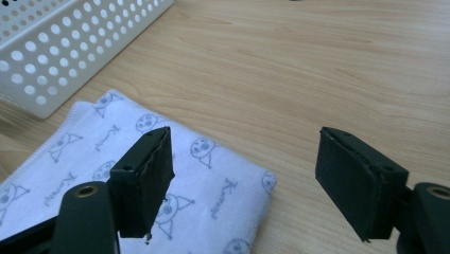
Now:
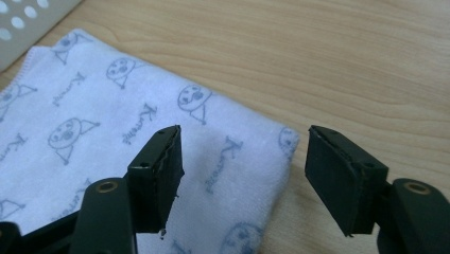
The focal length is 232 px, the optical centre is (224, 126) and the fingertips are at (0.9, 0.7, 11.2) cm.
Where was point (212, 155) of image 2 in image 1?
[216, 191]
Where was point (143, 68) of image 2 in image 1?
[164, 123]
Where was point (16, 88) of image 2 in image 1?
[67, 136]
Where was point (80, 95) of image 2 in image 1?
[115, 143]
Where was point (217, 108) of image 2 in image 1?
[219, 156]
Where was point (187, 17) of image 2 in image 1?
[195, 78]
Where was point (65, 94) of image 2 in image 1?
[104, 142]
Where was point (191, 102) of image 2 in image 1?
[200, 151]
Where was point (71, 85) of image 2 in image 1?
[108, 134]
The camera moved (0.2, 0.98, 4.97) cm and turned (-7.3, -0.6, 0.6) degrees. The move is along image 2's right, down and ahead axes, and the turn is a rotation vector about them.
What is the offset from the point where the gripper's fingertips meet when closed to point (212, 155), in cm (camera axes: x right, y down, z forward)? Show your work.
Same point in image 1: (216, 191)
Lens distortion: small
Corrected for the turn = (216, 191) rotated by (7.3, 0.6, -0.6) degrees = (219, 160)
Disparity in x = 219 - 212 = 7 px, too small to triangulate
Estimated depth ~ 10.7 cm
Right of the camera = (x - centre x) * depth / focal length = (212 - 224) * 10.7 / 232 = -0.6 cm
Down from the camera = (y - centre y) * depth / focal length = (155 - 126) * 10.7 / 232 = 1.3 cm
Offset = (right, down, depth) - fingertips = (-0.6, 1.3, 10.7) - (0.9, 0.7, 11.2) = (-1.5, 0.6, -0.5) cm
Would closing now pinch that exact spot? yes
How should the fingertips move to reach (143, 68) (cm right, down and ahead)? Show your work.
Same point in image 1: (164, 123)
Lens distortion: small
Corrected for the turn = (164, 123) rotated by (7.3, 0.6, -0.6) degrees = (166, 94)
Disparity in y = 94 - 68 = 26 px
Pixels from centre = 94 - 126 = -32 px
Depth = (focal length * move down - pixels from centre * move ahead) / disparity = (232 * 0.98 - (-32) * 4.97) / 26 = (227.36 - (-159.04)) / 26 = 386.4 / 26 = 14.9 cm
Right of the camera = (x - centre x) * depth / focal length = (143 - 224) * 14.9 / 232 = -5.2 cm
Down from the camera = (y - centre y) * depth / focal length = (68 - 126) * 14.9 / 232 = -3.7 cm
Offset = (right, down, depth) - fingertips = (-5.2, -3.7, 14.9) - (0.9, 0.7, 11.2) = (-6.1, -4.4, 3.7) cm
Would closing now pinch that exact spot? no
